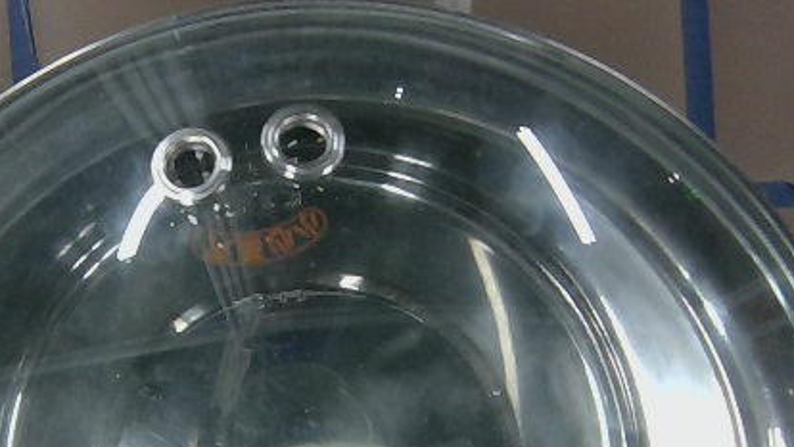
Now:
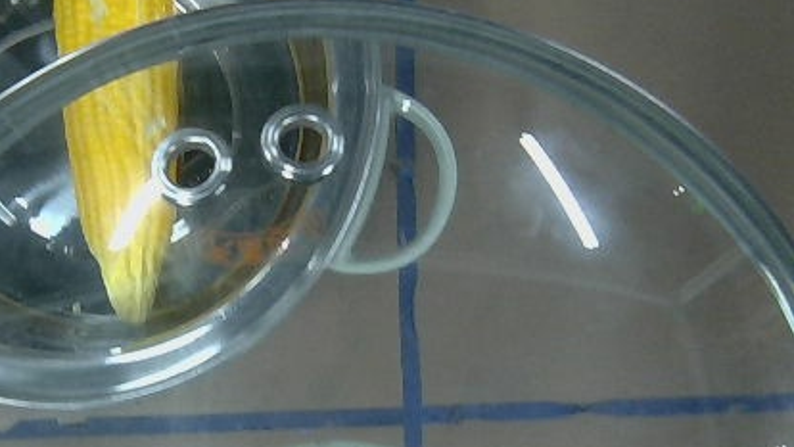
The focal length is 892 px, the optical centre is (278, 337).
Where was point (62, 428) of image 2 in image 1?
out of view
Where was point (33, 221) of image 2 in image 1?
out of view
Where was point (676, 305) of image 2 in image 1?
out of view
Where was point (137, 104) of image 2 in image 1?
out of view
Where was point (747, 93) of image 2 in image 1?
out of view
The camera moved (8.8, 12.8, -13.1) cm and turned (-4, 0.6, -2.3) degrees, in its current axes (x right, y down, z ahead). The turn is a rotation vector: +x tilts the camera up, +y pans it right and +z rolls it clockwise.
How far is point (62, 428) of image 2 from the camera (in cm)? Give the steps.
Same point in image 1: out of view, so can't triangulate
Depth ≈ 48.3 cm
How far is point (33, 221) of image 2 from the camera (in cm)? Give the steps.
Same point in image 1: out of view, so can't triangulate
Depth ≈ 37.3 cm
